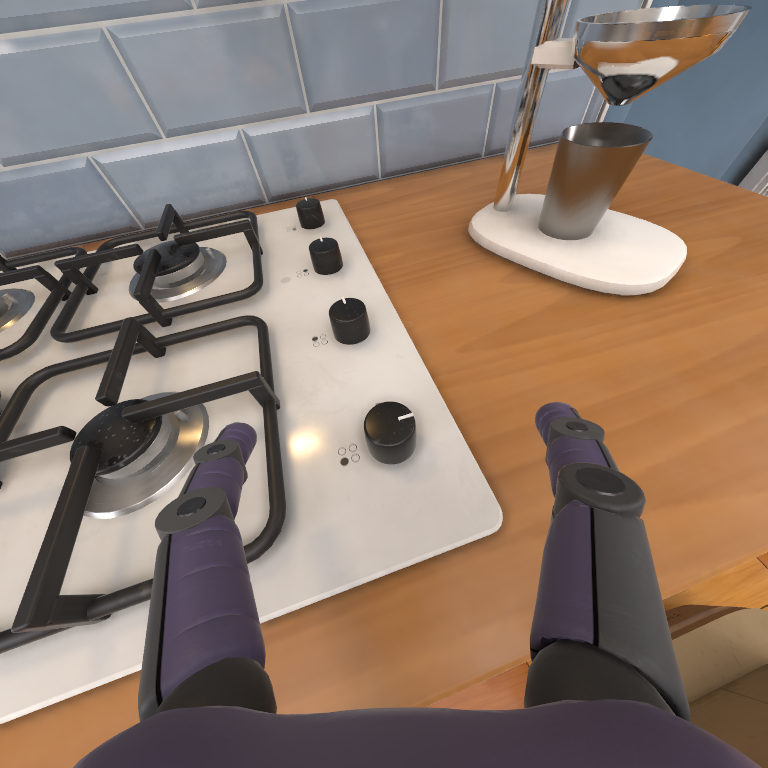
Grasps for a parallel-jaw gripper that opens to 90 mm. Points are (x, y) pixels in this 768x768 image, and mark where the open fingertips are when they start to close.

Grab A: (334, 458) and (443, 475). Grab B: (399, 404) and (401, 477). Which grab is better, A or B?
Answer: B

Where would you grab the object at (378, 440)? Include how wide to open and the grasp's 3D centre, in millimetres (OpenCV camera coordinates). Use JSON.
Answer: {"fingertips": [[352, 443], [430, 433]], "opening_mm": 55, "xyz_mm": [5, 38, 197]}

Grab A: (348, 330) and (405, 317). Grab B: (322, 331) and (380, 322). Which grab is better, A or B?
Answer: B

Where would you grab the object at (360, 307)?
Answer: [[322, 334], [379, 322]]

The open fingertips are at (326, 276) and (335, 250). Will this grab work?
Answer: Yes

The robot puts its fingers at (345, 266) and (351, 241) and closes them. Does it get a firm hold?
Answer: No

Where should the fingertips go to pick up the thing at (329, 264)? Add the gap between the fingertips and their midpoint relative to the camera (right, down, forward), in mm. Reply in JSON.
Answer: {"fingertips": [[304, 268], [350, 258]], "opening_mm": 55, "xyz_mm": [-67, -143, 333]}

